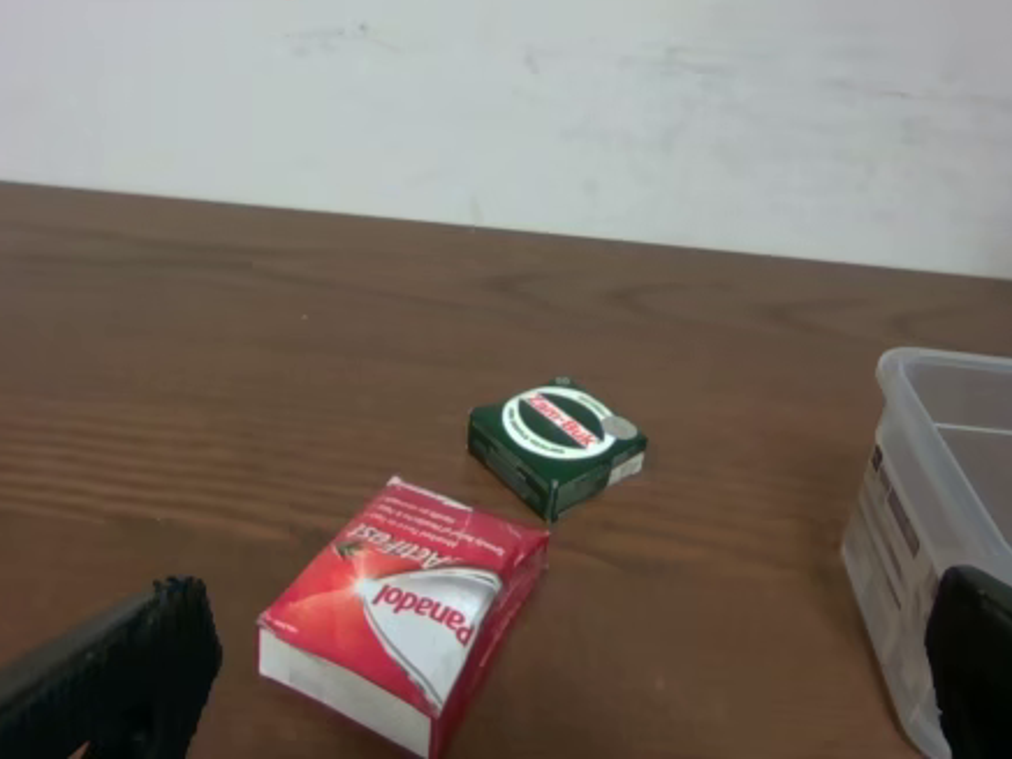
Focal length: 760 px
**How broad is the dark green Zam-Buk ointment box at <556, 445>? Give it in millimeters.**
62 mm.

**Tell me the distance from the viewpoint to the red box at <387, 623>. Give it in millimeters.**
246 mm.

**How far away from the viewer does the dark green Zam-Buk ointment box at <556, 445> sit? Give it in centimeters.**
34.7 cm.

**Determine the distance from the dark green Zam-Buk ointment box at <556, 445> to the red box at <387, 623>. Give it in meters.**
0.124 m.

